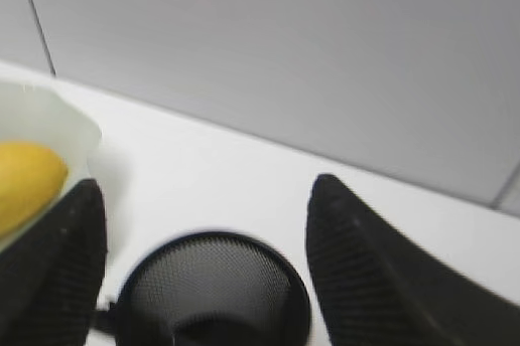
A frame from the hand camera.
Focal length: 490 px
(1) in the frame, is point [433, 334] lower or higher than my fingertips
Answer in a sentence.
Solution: In the frame, point [433, 334] appears lower than the fingertips.
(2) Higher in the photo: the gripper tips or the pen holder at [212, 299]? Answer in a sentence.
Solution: The gripper tips are higher in the photo.
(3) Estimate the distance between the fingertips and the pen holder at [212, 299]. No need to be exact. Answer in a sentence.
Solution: The separation between the fingertips and the pen holder at [212, 299] measures 12 cm.
